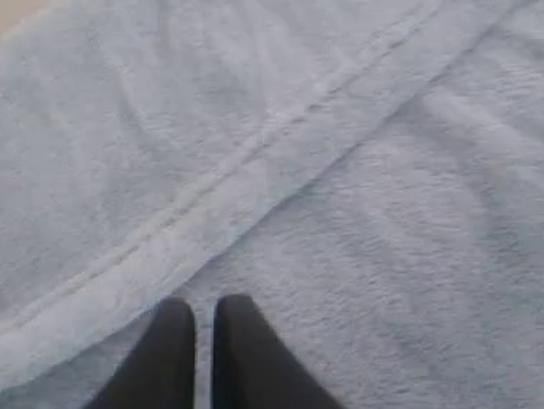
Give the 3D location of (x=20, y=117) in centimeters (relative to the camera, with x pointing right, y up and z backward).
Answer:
(-8.7, 3.0, -23.9)

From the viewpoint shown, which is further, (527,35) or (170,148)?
(527,35)

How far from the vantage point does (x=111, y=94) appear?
0.814 feet

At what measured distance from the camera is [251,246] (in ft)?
0.793

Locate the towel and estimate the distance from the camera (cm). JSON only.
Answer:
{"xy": [394, 168], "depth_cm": 26.5}

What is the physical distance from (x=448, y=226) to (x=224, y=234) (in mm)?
84

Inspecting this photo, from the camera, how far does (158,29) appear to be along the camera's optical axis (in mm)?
257

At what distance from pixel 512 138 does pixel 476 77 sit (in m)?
0.027

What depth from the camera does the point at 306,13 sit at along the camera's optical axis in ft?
0.886

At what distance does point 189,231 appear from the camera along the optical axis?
0.239 meters

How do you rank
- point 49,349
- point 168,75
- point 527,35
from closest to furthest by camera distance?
point 49,349, point 168,75, point 527,35

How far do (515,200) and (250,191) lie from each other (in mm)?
99

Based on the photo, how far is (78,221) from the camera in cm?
23.6

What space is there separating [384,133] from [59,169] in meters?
0.119

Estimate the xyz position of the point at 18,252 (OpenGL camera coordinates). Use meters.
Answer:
(-0.084, -0.016, -0.230)

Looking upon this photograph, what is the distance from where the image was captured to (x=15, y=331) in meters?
0.224

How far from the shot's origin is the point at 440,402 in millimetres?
238

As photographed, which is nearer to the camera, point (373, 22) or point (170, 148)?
point (170, 148)
